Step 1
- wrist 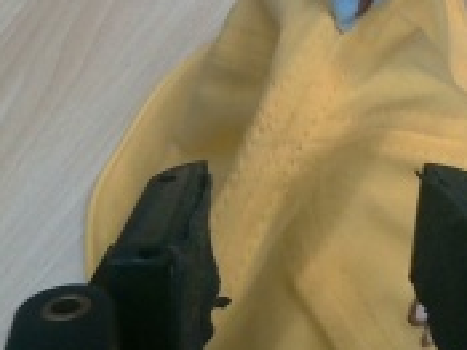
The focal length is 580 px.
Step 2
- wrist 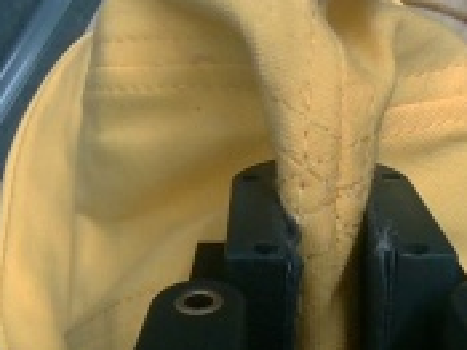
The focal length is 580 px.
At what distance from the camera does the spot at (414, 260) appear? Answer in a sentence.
In camera coordinates, the spot at (414, 260) has a depth of 7.7 cm.
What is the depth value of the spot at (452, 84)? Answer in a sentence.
The range from the camera to the spot at (452, 84) is 13.6 cm.
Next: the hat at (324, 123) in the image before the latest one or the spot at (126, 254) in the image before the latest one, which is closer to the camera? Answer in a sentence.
Depth-wise, of the hat at (324, 123) in the image before the latest one and the spot at (126, 254) in the image before the latest one, the nearer is the spot at (126, 254) in the image before the latest one.
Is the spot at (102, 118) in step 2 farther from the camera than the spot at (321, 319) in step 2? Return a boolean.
true
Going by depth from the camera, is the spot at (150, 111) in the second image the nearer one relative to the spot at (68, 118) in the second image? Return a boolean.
true
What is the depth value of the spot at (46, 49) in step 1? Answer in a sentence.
From the lens, the spot at (46, 49) in step 1 is about 29.9 cm away.
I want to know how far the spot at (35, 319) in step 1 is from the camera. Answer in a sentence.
The depth of the spot at (35, 319) in step 1 is 6.9 cm.
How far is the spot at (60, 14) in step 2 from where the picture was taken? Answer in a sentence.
The distance from the camera to the spot at (60, 14) in step 2 comes out to 150.2 cm.
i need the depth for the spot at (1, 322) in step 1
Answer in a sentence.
The spot at (1, 322) in step 1 lies at roughly 26.6 cm from the camera.
